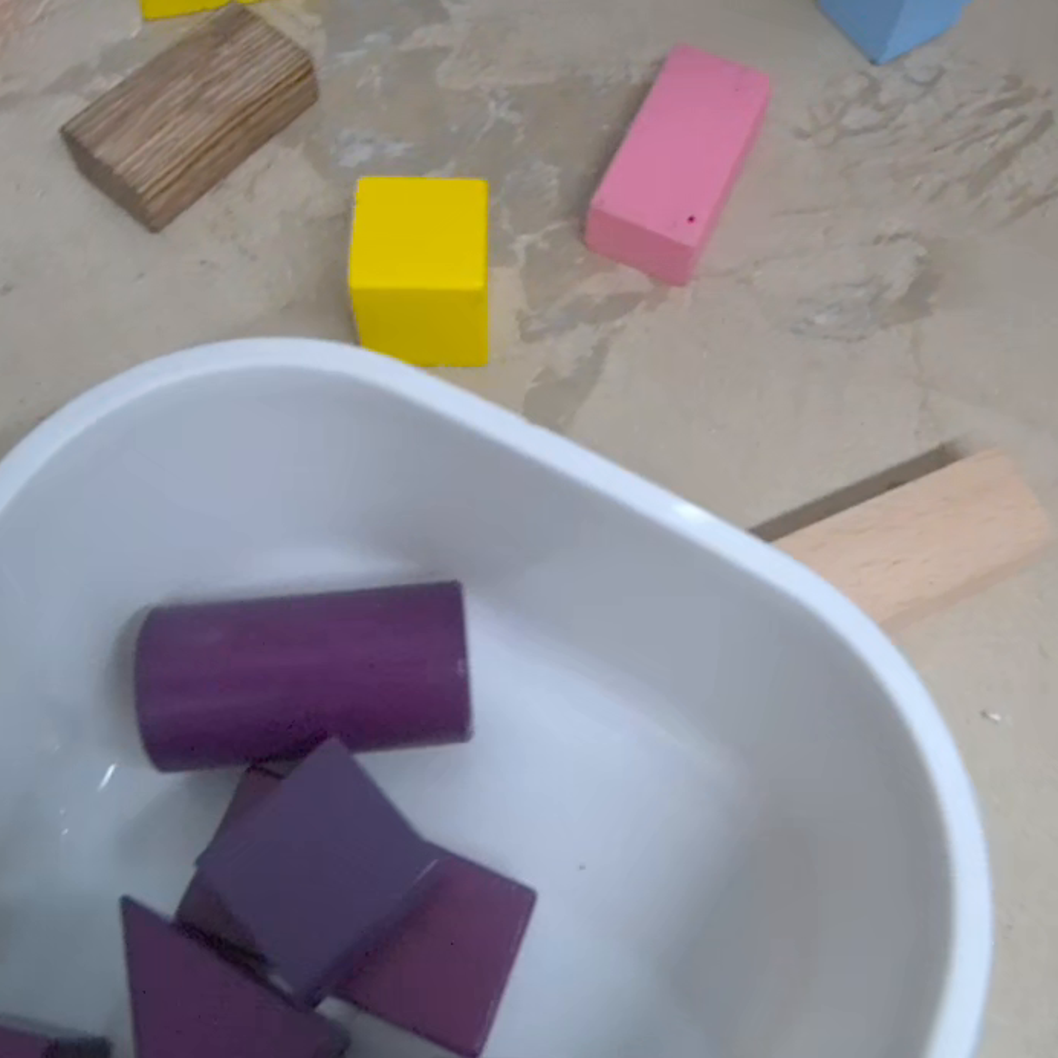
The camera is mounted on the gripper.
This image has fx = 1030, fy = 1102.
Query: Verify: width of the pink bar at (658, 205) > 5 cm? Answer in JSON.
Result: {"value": false}
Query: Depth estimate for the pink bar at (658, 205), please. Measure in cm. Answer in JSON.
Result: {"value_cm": 25.1}
